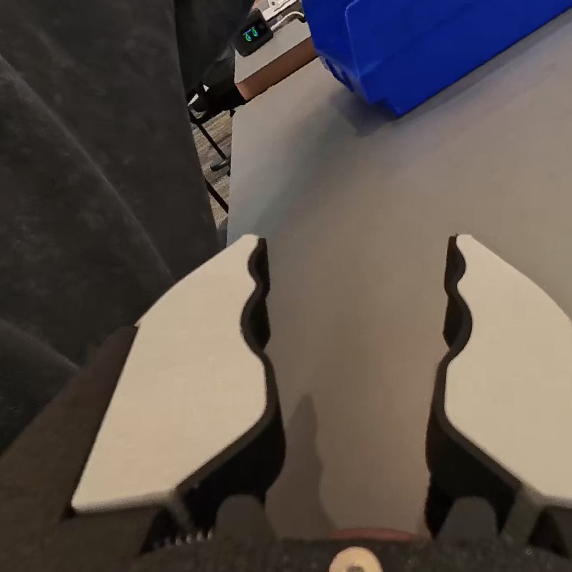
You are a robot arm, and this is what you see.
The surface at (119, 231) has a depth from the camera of 28.9 cm.
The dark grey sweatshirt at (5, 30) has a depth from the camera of 27.5 cm.
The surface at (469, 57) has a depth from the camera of 35.9 cm.
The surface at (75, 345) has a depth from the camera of 26.1 cm.
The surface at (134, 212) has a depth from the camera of 32.4 cm.
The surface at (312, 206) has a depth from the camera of 36.8 cm.
